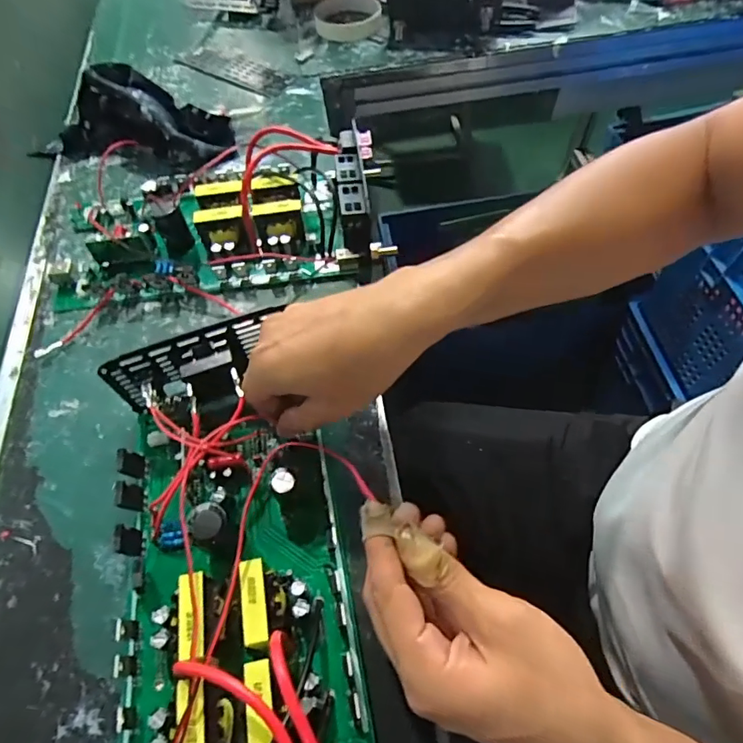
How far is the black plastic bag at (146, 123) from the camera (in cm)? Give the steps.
Edge pixels: (28, 155), (234, 135)
Physical size ≈ 21.0 cm
Size in the image = √((234 − 28)² + (155 − 135)²) = 207 px
Focal length ≈ 490 px
Depth = focal length × physical size ÷ size in the image = 490 × 21.0 ÷ 207 = 49.7 cm
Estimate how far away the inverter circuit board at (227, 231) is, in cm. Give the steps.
Edge pixels: (60, 292), (395, 255)
Physical size ≈ 29.3 cm
Size in the image = √((395 − 60)² + (292 − 255)²) = 337 px
Depth = focal length × physical size ÷ size in the image = 490 × 29.3 ÷ 337 = 42.6 cm
